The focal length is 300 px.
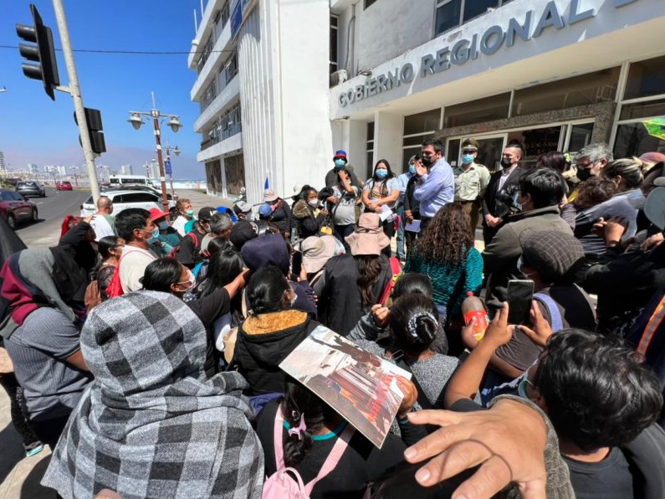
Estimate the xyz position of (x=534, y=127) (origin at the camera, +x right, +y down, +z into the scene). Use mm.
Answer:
(4484, -2693, 6628)

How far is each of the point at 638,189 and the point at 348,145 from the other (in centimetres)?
963

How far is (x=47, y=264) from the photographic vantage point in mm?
1963

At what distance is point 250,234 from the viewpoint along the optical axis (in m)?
3.38

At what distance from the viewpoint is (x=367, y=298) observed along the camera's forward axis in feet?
8.04

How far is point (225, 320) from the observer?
7.63 feet

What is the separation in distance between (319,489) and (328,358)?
477 mm

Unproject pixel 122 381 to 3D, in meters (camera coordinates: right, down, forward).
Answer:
(-0.75, 0.47, 1.06)

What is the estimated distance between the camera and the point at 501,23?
5.28 metres

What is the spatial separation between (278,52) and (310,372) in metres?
12.3

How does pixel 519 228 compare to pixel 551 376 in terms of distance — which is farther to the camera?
pixel 519 228

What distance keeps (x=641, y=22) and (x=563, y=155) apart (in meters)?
1.93

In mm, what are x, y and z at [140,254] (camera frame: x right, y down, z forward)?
(-1747, 44, 2700)

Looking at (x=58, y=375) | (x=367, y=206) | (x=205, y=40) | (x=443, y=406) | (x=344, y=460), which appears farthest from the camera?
(x=205, y=40)

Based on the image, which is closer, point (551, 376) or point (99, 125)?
point (551, 376)

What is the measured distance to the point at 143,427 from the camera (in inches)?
41.5

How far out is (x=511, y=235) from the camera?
7.44 ft

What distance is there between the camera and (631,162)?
9.02 ft

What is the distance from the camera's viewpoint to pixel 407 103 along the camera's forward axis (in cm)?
852

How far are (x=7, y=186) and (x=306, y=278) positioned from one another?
49.1 meters

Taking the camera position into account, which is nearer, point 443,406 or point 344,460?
point 344,460

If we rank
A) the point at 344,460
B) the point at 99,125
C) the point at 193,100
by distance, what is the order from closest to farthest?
1. the point at 344,460
2. the point at 99,125
3. the point at 193,100

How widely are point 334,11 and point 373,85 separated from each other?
4.94 metres
